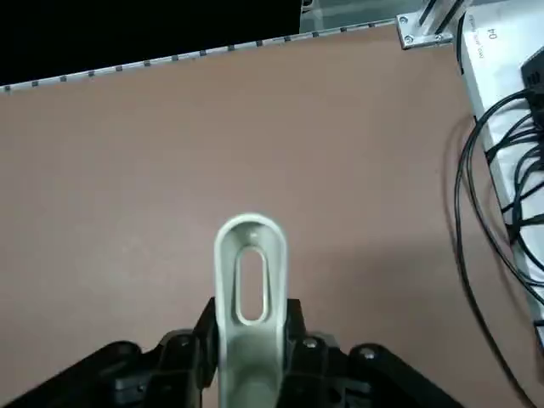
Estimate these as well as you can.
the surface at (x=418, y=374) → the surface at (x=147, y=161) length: 42 centimetres.
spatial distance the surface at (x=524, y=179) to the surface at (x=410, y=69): 20 centimetres.
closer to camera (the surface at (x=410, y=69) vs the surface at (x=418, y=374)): The surface at (x=418, y=374).
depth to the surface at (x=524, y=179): 41 centimetres.
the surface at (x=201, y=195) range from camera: 43 centimetres.
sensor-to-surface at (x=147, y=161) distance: 44 centimetres.
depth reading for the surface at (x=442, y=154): 43 centimetres.
